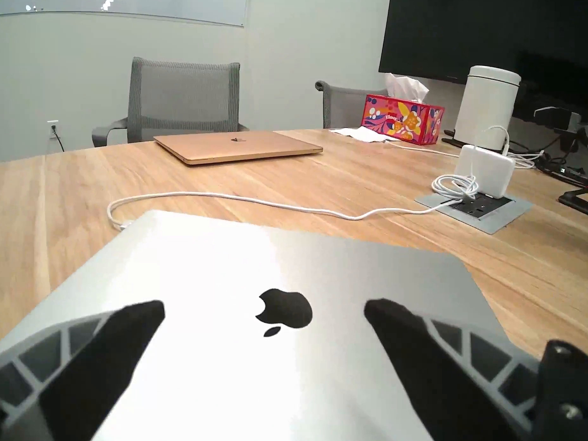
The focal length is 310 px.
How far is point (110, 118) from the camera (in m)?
2.079
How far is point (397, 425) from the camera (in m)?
0.136
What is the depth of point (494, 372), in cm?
6.4
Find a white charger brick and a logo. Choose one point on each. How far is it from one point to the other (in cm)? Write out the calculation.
White charger brick: pixel (482, 175), depth ≈ 50.9 cm
Logo: pixel (283, 311), depth ≈ 20.1 cm
Difference across the image ≈ 39.6 cm
Depth difference = 50.9 - 20.1 = 30.8 cm
Straight-line distance = √(difference across the image² + depth difference²) = √(39.6² + 30.8²) = 50.2 cm
